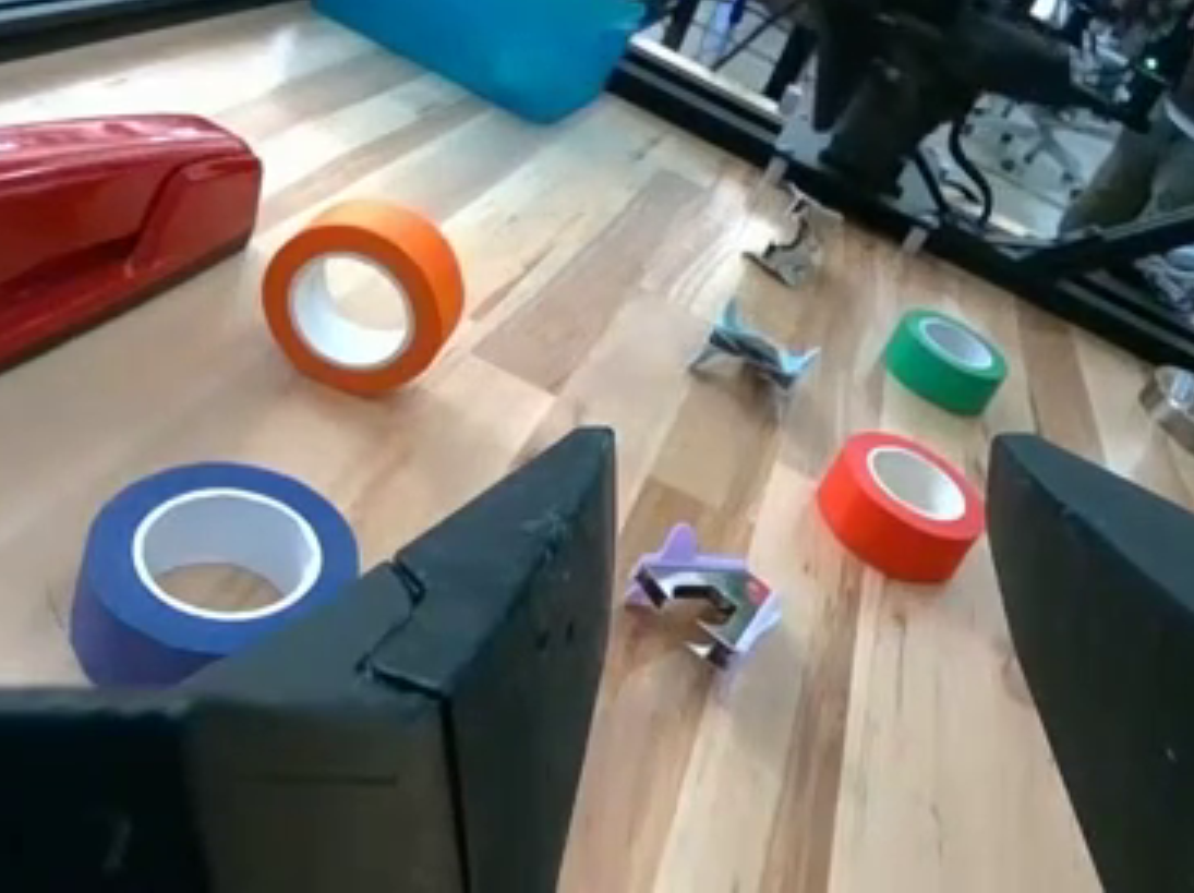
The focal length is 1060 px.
[request] To get the green tape roll seen at 947,364 sliding toward the orange roll seen at 364,358, which side of it do I hit, right or left, camera view?
[reply] right
[request] If a robot used the green tape roll seen at 947,364's position as its estimate of where the orange roll seen at 364,358 is, which way would that estimate be off in the image, right or left?
[reply] right
